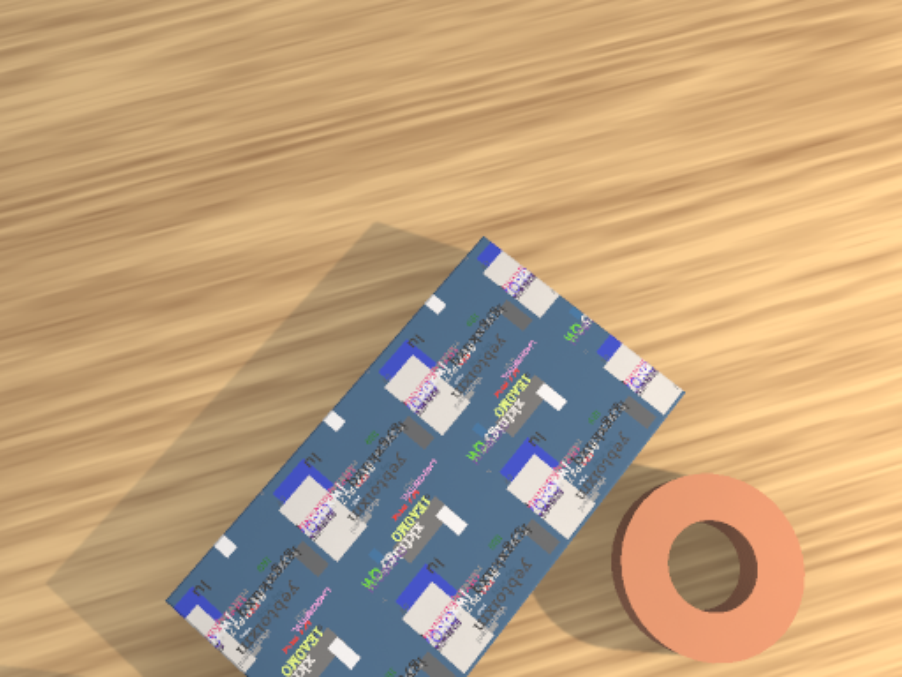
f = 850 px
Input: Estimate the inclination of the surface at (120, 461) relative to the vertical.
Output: 90°.
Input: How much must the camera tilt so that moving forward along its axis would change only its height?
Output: 14°.
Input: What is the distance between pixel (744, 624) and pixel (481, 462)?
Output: 4.2 inches.
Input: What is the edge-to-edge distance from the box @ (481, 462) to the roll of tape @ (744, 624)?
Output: 0.5 inches.
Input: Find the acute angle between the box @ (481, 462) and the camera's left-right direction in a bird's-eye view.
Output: 50°.
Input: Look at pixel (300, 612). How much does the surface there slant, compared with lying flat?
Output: 0°.
